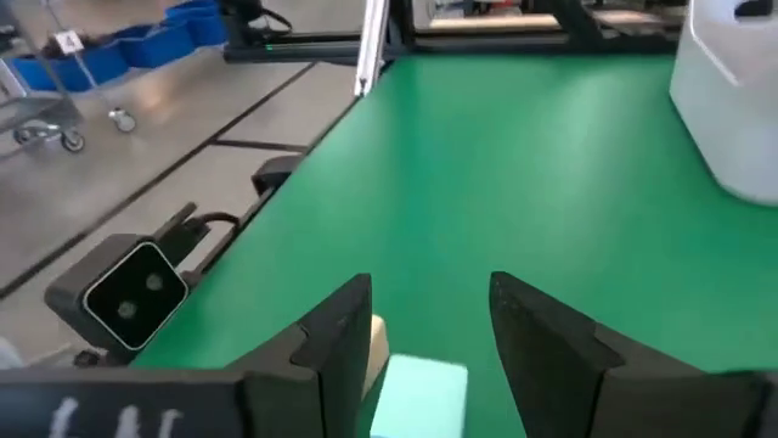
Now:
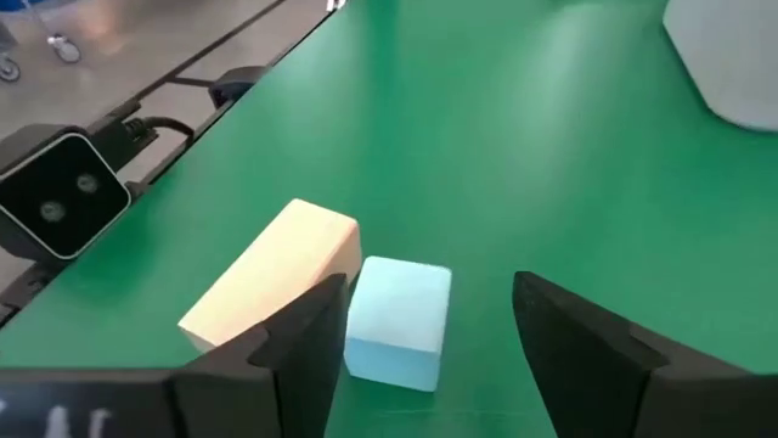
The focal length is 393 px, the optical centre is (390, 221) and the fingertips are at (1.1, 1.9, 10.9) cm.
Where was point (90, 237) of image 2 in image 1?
[154, 329]
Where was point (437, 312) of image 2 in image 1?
[455, 414]
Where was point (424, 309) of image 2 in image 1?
[443, 410]
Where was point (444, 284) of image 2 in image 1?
[461, 383]
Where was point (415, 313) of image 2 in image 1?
[434, 415]
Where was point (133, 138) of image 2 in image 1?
[190, 233]
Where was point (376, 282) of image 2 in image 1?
[399, 383]
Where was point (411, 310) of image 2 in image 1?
[431, 413]
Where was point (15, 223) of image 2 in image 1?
[98, 322]
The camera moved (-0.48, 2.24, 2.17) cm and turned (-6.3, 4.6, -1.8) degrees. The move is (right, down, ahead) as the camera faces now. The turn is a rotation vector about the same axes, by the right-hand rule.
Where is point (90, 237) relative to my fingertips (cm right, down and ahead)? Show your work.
Same point in image 1: (154, 329)
Lens distortion: small
Corrected for the turn = (154, 329) rotated by (6.3, -4.6, 1.8) degrees = (112, 280)
Parallax in y = 280 − 237 = 43 px
Pixels from centre = 280 − 221 = 59 px
Depth = (focal length × move down − pixels from centre × move ahead) / parallax = (393 × 2.24 − 59 × 2.17) / 43 = (880.32 − 128.03) / 43 = 752.29 / 43 = 17.5 cm
Right of the camera ≈ -13.6 cm
Down from the camera ≈ 0.7 cm
From the fingertips = (right, down, depth) − fingertips = (-13.6, 0.7, 17.5) − (1.1, 1.9, 10.9) = (-14.7, -1.2, 6.6) cm
Between the fingers? no
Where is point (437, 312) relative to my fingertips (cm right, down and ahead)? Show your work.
Same point in image 1: (455, 414)
Lens distortion: small
Corrected for the turn = (455, 414) rotated by (6.3, -4.6, 1.8) degrees = (416, 363)
Parallax in y = 363 − 312 = 51 px
Pixels from centre = 363 − 221 = 142 px
Depth = (focal length × move down − pixels from centre × move ahead) / parallax = (393 × 2.24 − 142 × 2.17) / 51 = (880.32 − 308.14) / 51 = 572.18 / 51 = 11.2 cm
Right of the camera = (x − centre x) × depth / focal length = (437 − 390) × 11.2 / 393 = 1.3 cm
Down from the camera = (y − centre y) × depth / focal length = (312 − 221) × 11.2 / 393 = 2.6 cm
From the fingertips = (right, down, depth) − fingertips = (1.3, 2.6, 11.2) − (1.1, 1.9, 10.9) = (0.2, 0.7, 0.3) cm
Between the fingers? yes
